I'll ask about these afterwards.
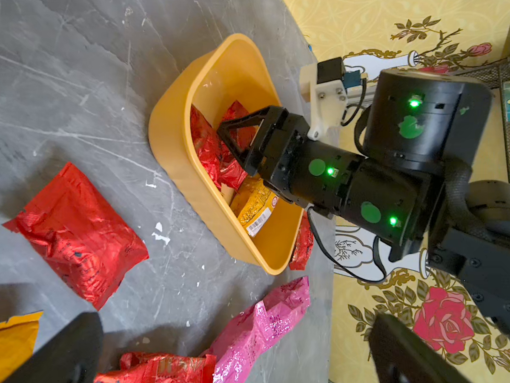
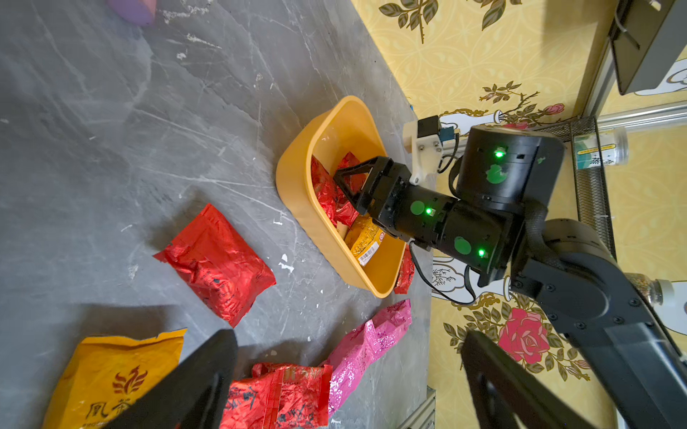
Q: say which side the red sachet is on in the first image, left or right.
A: Left.
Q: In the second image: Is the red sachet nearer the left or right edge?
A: Left.
